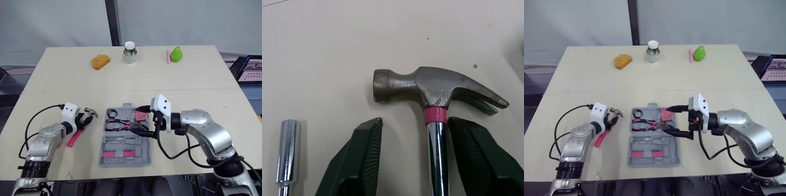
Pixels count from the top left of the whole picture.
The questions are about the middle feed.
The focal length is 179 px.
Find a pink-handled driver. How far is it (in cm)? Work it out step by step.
Position in the image: (286, 149)
Edges: (277, 167), (297, 169)
Apparent size = sqrt((297 - 277)**2 + (169 - 167)**2) = 20 px
True size ~ 1.0 cm
Depth = focal length * true size / apparent size = 179 * 1.0 / 20 = 8.9 cm
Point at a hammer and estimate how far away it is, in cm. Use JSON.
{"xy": [436, 88], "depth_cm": 10.0}
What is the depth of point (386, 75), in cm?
10.4
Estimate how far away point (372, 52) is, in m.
0.12
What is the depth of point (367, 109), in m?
0.11
